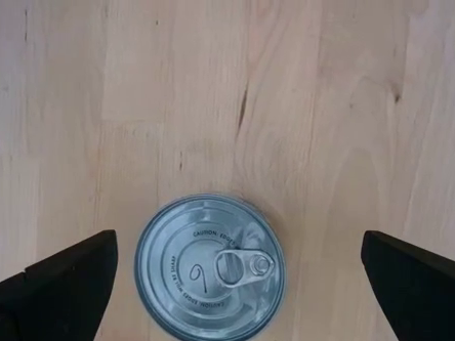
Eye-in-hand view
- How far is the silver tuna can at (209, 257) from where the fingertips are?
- 2.8 inches.
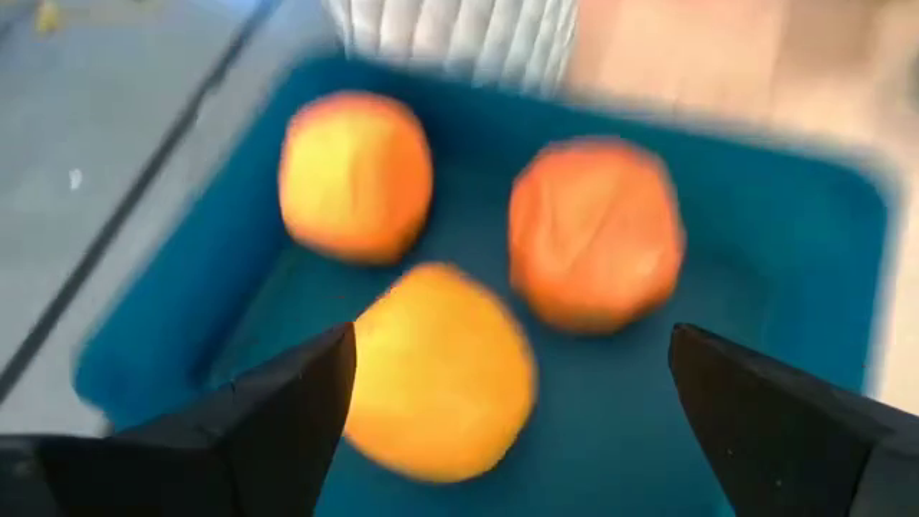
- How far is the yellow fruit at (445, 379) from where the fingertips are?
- 2.1 inches.
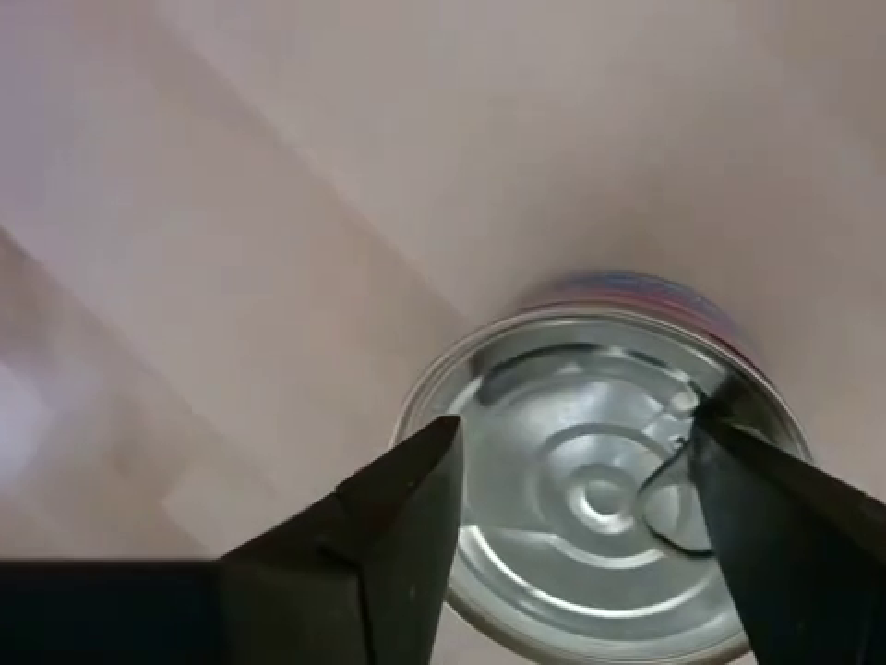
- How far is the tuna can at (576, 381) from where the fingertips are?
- 0.4 inches.
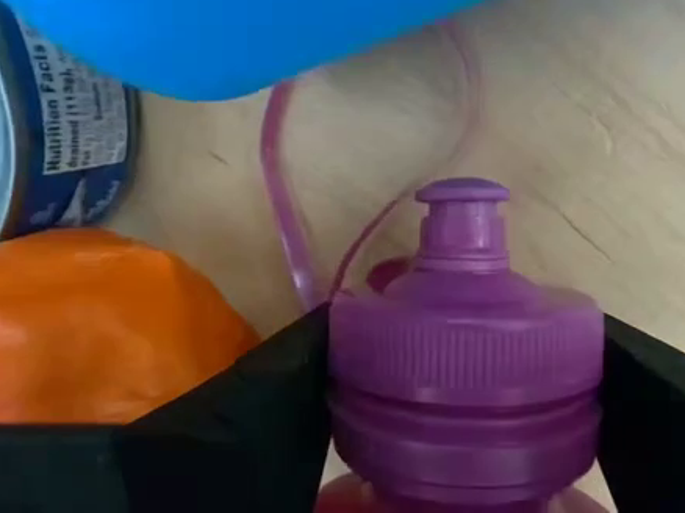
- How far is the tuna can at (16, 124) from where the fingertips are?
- 4.1 inches.
